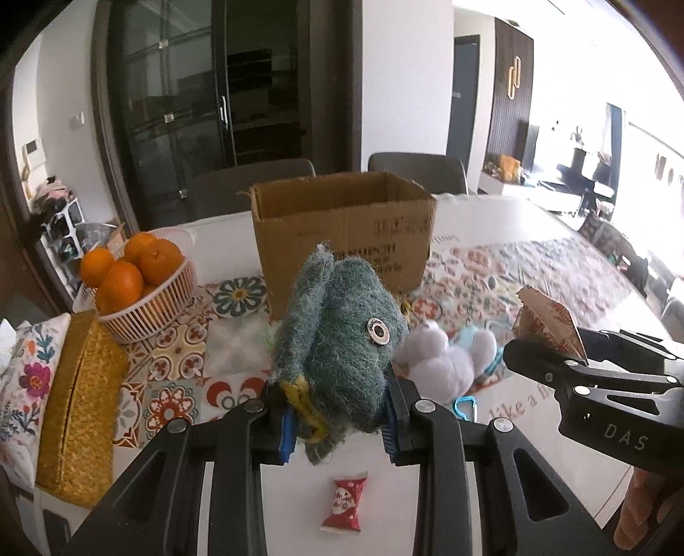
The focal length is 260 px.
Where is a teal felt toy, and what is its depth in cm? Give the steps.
Location: (340, 331)
Edge pixels: (275, 341), (383, 373)
Size in the image = sqrt((383 - 275)^2 + (373 - 341)^2) = 113 px
Real size ≈ 4.0 cm
Depth = focal length * real size / size in the image = 260 * 4.0 / 113 = 9.2 cm
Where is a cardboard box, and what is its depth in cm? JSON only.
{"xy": [374, 217], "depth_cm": 29.9}
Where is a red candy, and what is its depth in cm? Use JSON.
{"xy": [345, 508], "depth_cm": 17.3}
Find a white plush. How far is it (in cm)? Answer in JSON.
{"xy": [443, 371], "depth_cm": 24.2}
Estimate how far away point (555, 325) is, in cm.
10.1
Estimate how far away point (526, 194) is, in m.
2.25
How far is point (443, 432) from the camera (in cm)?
6.4
